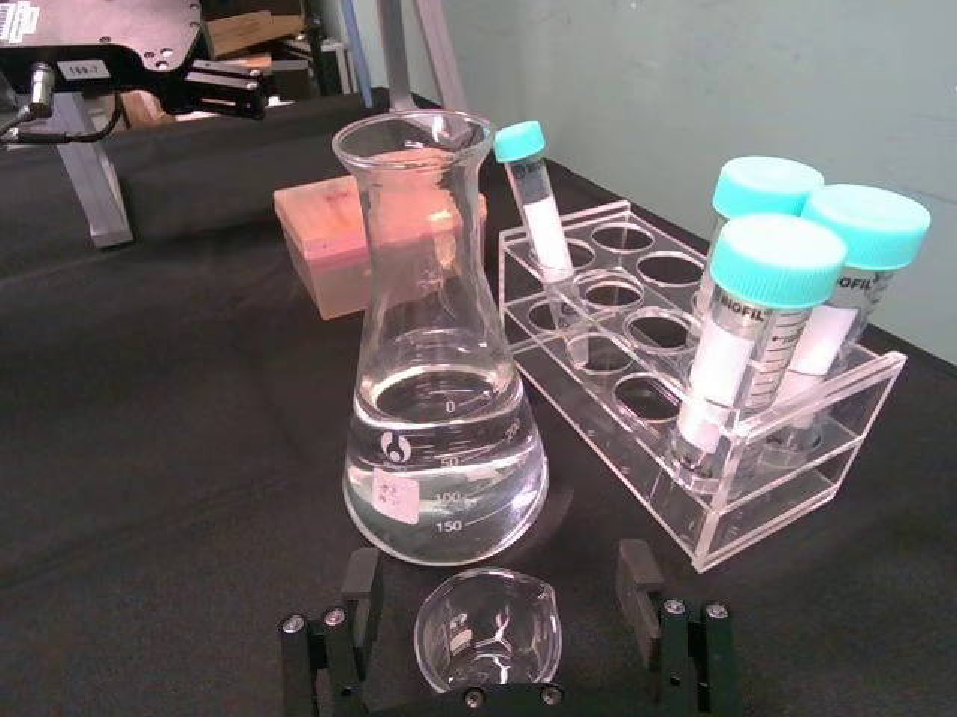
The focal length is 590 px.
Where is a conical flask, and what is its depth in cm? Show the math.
Pixel: (446, 466)
Endpoints: (434, 110), (448, 565)
Apparent span = sqrt((448 - 434)^2 + (565 - 110)^2) = 455 px
True span: about 15.9 cm
Depth = focal length * true span / apparent span = 590 * 15.9 / 455 = 20.6 cm
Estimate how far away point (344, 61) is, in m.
1.47
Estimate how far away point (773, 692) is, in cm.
18.8
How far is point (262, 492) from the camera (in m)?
0.26
